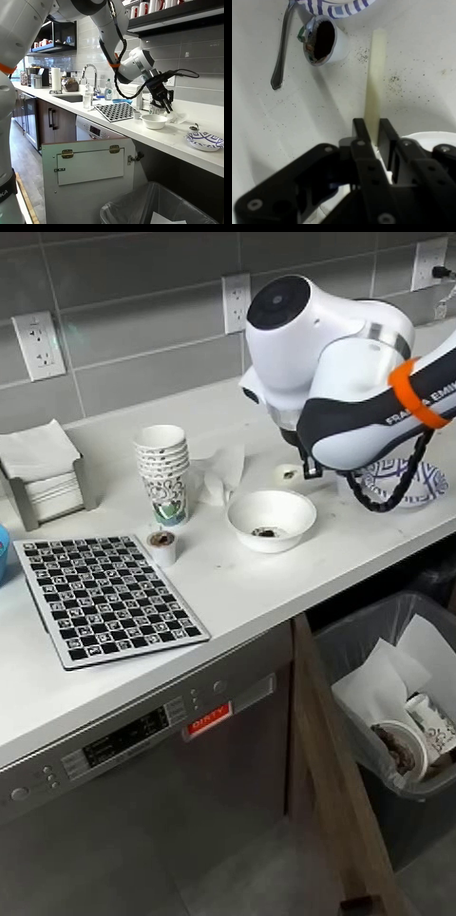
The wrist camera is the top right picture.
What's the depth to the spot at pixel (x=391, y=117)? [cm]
27.3 centimetres.
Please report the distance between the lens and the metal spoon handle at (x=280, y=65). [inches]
It's about 13.4 inches away.
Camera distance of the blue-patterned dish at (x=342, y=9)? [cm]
Around 24.6 centimetres.
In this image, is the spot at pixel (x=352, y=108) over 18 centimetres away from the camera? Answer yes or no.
yes
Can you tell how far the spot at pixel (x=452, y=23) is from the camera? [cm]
The spot at pixel (x=452, y=23) sits about 23.5 centimetres away.
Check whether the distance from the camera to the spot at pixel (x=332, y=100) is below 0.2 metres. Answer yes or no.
no
